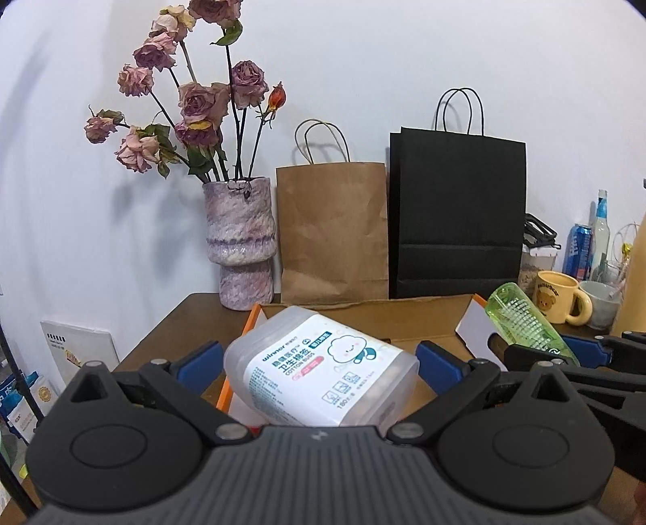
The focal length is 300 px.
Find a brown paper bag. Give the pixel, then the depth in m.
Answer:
(333, 230), 0.551 m

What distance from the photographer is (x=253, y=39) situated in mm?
494

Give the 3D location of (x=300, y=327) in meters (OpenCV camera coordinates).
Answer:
(-0.010, 0.030, 0.157)

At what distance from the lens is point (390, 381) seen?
0.400 feet

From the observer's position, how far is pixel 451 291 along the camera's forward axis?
20.49 inches

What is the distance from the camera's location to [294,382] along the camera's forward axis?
12.5 centimetres

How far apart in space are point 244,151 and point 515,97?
0.621m

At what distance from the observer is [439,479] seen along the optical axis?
42 mm

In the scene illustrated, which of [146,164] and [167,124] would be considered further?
[167,124]

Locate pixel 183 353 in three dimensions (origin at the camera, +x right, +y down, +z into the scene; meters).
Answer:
(-0.209, 0.129, 0.414)

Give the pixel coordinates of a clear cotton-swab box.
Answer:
(323, 370)

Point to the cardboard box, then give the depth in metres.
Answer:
(424,320), 0.435 metres

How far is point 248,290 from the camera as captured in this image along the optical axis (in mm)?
550

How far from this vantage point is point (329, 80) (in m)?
0.522

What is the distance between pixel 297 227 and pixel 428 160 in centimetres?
27.2

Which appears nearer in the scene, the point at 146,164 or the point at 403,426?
the point at 403,426

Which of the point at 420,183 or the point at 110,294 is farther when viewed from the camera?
the point at 110,294

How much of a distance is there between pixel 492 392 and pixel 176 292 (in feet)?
2.408

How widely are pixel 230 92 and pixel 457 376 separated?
0.446m

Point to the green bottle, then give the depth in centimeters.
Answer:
[520,320], 16.3 centimeters

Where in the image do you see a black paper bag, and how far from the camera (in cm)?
(458,214), 48.4 cm

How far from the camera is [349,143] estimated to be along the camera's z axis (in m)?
0.563
